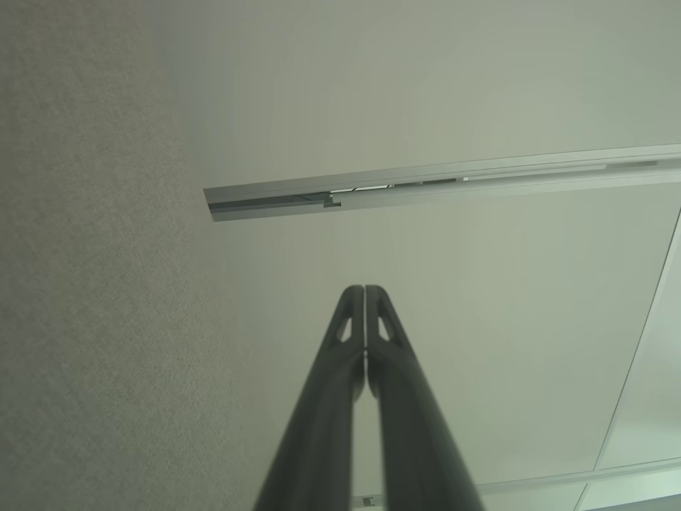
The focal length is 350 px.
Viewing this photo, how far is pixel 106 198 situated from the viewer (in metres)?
0.215

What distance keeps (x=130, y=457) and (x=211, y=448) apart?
10.8 centimetres

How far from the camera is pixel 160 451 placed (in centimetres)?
23.3

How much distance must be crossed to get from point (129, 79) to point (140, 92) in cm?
1.4

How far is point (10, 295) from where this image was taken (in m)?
0.151

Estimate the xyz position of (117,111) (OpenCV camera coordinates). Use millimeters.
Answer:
(-144, -93, 236)

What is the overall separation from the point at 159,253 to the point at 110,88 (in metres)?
0.111

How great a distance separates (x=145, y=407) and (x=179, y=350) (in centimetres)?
5.4

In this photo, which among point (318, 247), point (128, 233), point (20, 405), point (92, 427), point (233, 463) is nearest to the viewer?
point (20, 405)

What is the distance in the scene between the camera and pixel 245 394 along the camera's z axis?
40.8cm

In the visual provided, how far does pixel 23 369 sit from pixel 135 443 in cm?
9.0

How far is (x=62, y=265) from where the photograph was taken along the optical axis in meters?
0.179

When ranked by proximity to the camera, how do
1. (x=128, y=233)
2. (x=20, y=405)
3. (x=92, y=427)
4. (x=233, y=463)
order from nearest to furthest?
(x=20, y=405), (x=92, y=427), (x=128, y=233), (x=233, y=463)

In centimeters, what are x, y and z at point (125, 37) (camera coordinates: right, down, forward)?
(-15.1, -15.3, 25.5)

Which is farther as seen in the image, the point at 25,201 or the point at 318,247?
the point at 318,247

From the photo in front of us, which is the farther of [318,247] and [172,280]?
[318,247]

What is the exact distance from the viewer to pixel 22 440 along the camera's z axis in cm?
14.7

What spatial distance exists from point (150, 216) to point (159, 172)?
0.040 meters

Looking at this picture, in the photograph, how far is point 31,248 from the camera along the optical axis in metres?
0.163

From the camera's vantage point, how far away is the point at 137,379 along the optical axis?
22.1 cm

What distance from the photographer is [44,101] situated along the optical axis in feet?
0.585

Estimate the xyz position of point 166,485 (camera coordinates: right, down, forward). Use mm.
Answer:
(-119, 156, 235)

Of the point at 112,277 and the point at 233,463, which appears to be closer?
the point at 112,277
